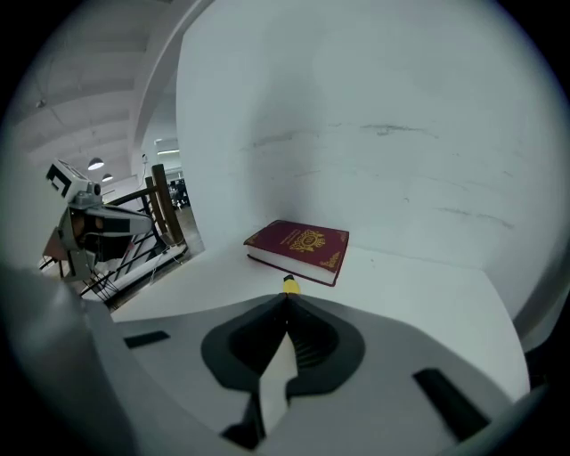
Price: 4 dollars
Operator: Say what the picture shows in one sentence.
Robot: A wide-angle view from behind a gripper shows a dark red book with gold decoration lying on a white surface against a white wall.
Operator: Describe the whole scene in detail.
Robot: A dark red hardcover book with gold decoration lies on a white surface in front of a scuffed white wall. A grey and black gripper fills the foreground, with a small yellow-tipped object at its jaws. On the left, some equipment with a black-and-white marker stands in front of a room with a white ceiling and hanging lamps.
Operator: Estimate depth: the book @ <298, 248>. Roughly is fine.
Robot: Maybe 28 centimetres.
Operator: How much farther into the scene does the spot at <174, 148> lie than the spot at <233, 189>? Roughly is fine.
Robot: The gap is 269 centimetres.
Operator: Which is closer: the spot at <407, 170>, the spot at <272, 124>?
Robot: Should be the spot at <407, 170>.
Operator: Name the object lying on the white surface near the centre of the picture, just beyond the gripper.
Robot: It is a dark red hardcover book with gold decoration.
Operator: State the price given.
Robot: 4 dollars
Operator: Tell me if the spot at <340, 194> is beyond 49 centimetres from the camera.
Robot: no
